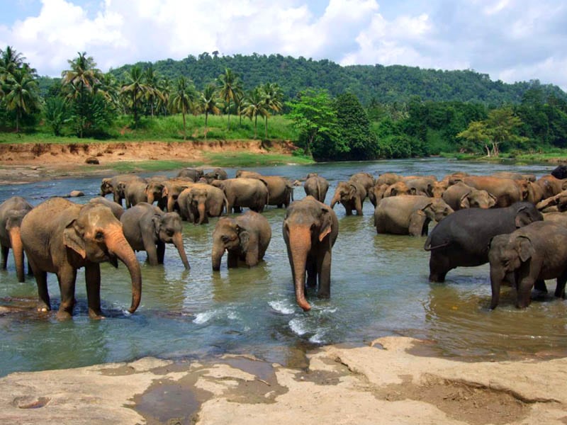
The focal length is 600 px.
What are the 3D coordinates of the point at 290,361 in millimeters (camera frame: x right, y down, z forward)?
(79, 1753, 7008)

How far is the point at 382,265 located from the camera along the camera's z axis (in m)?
12.9

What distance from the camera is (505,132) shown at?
7806 cm

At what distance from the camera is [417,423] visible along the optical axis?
15.8 feet

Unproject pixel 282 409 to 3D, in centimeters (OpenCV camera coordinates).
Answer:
(-1, 175, 531)

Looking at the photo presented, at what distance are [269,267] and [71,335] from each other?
5.27 meters

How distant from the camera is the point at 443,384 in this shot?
584 centimetres

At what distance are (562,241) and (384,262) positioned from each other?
16.5ft

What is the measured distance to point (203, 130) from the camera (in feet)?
247

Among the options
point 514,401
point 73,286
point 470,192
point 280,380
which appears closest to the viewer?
point 514,401

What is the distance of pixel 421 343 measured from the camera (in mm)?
7609

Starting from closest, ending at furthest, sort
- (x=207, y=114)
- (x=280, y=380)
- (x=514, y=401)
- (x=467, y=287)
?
(x=514, y=401)
(x=280, y=380)
(x=467, y=287)
(x=207, y=114)

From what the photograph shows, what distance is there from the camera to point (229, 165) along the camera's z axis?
199 ft

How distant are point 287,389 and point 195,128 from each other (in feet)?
233

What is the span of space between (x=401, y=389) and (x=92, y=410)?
2868 millimetres

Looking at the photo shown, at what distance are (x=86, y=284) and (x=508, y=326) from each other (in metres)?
5.90

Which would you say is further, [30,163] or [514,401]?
[30,163]

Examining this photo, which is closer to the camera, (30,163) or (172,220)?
(172,220)

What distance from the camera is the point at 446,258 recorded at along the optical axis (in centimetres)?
1059

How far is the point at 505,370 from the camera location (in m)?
6.02

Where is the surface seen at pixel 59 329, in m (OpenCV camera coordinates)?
(-3.12, 1.63, 8.30)

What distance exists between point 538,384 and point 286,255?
888cm
